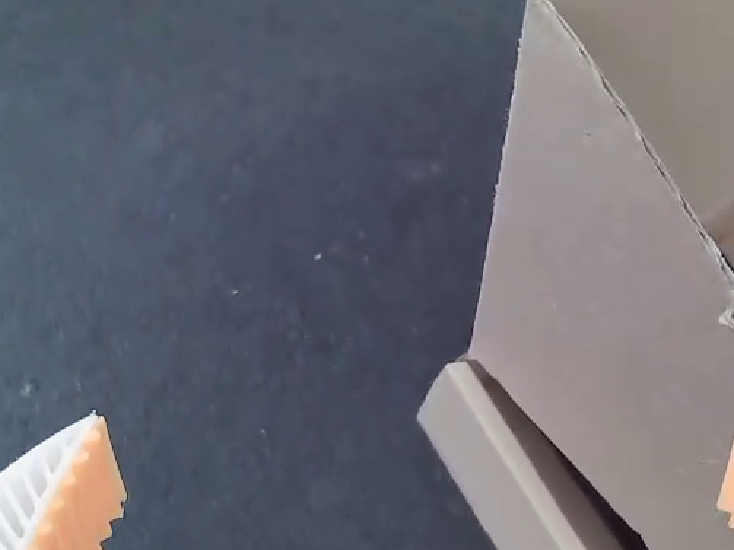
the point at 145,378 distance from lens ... 292 mm
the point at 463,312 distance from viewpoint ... 307 mm
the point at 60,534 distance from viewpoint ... 101 mm
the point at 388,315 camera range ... 305 mm
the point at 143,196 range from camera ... 317 mm
